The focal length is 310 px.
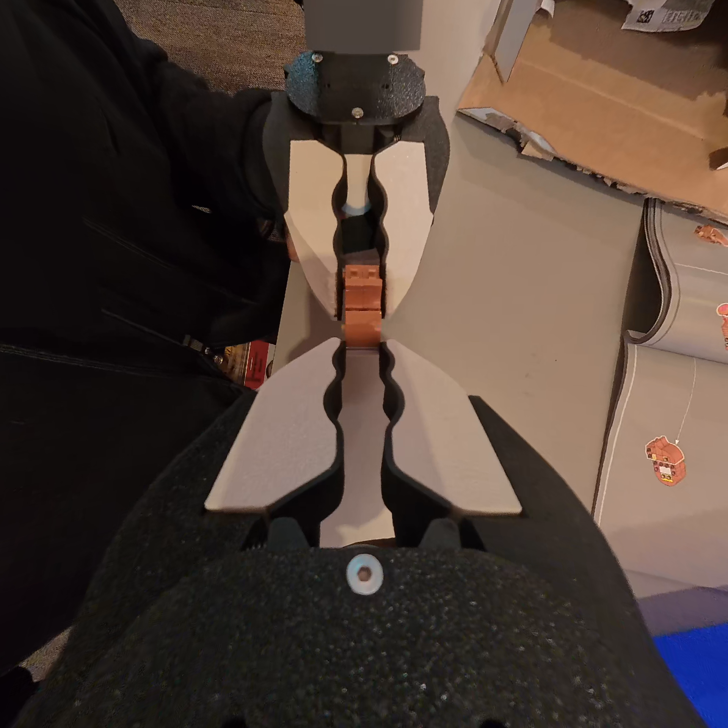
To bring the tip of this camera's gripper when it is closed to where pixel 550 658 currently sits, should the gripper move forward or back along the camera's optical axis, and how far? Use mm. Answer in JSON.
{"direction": "back", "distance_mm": 102}

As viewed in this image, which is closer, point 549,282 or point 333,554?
point 333,554

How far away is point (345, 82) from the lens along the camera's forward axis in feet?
0.52

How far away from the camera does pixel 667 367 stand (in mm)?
257

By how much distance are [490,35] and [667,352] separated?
315 millimetres

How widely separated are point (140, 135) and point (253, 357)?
20.9 cm

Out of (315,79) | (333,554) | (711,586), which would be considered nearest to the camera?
(333,554)

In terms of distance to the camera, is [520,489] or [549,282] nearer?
[520,489]

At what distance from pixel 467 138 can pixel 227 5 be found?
1.65m

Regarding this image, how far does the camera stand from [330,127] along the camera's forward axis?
0.15 meters

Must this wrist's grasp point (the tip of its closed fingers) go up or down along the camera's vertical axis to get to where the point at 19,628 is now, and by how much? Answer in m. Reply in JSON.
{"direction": "down", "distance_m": 0.154}

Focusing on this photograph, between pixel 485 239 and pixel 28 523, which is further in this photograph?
pixel 485 239

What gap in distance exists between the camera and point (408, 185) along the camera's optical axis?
0.15 metres

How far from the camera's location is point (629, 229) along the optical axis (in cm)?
27.2

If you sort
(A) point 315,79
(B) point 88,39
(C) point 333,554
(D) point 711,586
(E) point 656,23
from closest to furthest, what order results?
(C) point 333,554, (A) point 315,79, (B) point 88,39, (D) point 711,586, (E) point 656,23

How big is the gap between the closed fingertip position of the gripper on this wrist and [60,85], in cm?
23.0

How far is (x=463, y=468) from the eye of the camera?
0.237 ft

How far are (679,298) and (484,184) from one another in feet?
0.58

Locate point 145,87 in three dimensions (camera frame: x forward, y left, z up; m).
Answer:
(0.249, 0.178, 0.225)

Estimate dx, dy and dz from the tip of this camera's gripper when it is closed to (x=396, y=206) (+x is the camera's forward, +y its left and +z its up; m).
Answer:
(0.003, -0.016, 0.066)

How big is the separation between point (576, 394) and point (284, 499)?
284 millimetres

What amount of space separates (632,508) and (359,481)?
230mm

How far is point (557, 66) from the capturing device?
0.28 m

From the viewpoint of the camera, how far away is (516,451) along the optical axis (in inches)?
3.02

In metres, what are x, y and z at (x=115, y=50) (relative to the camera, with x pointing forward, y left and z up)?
(0.226, 0.184, 0.232)

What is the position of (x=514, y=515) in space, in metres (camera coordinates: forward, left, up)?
(0.063, -0.031, -0.031)

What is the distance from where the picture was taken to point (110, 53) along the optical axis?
0.702 feet
